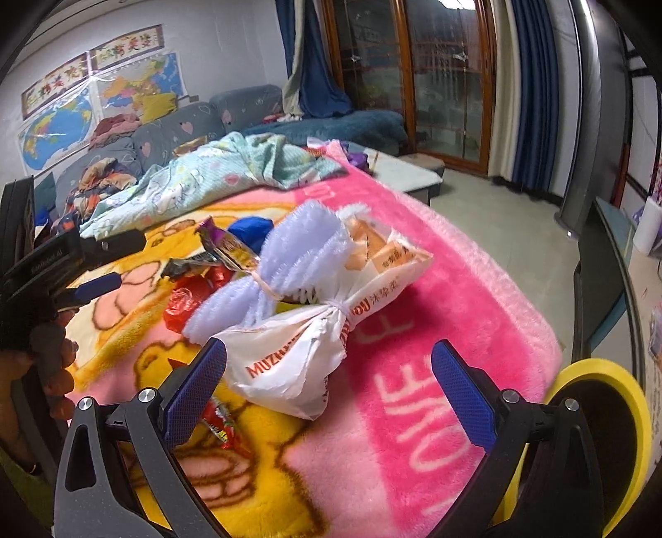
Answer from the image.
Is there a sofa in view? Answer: yes
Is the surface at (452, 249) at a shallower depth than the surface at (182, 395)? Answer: no
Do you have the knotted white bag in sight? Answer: yes
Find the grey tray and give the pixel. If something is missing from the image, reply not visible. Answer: not visible
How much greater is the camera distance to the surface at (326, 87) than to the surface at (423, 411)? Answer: about 1.909 m
